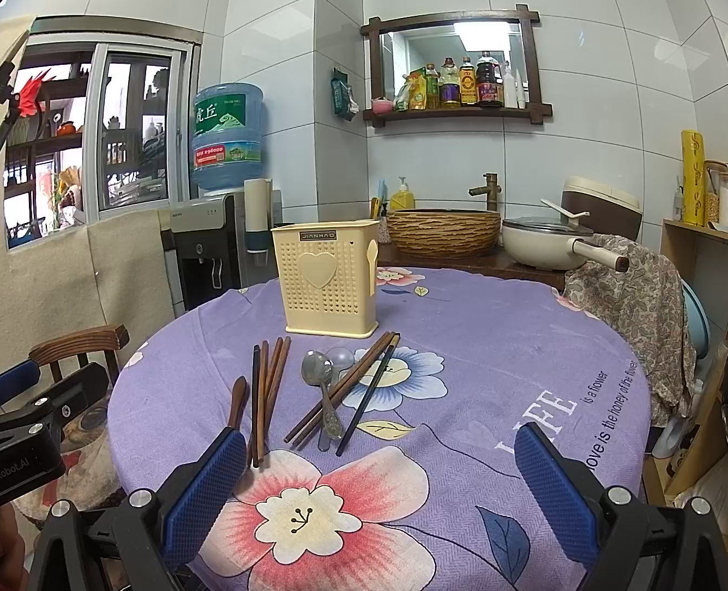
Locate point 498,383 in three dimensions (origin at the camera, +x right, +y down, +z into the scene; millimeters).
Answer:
(136, 87, 312)

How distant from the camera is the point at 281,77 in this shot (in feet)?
3.432

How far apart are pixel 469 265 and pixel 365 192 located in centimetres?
70.2

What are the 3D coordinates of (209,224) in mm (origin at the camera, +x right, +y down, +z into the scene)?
(-498, -238, 984)

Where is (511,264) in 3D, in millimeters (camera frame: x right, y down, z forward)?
(432, -100, 917)

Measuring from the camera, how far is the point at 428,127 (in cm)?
126.9

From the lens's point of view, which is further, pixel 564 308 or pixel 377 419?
pixel 564 308

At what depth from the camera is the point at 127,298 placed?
3.143ft

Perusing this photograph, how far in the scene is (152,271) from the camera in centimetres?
104.7

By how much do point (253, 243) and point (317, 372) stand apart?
2.531 feet

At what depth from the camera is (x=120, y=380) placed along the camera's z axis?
35.9cm

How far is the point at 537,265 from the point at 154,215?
1.281 meters

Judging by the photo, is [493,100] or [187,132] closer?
[493,100]

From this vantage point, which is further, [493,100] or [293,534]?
[493,100]

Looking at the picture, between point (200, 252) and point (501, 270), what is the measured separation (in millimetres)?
954

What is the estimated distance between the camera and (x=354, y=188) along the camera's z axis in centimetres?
134.3

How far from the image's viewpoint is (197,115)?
3.101 ft

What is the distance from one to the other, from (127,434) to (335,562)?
250 mm

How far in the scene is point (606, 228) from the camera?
0.856 metres

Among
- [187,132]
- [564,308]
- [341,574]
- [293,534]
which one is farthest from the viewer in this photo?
[187,132]

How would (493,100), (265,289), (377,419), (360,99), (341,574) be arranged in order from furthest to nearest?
(360,99), (493,100), (265,289), (377,419), (341,574)

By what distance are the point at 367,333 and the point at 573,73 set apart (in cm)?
134.6

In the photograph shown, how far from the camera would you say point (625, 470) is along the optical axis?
173 mm
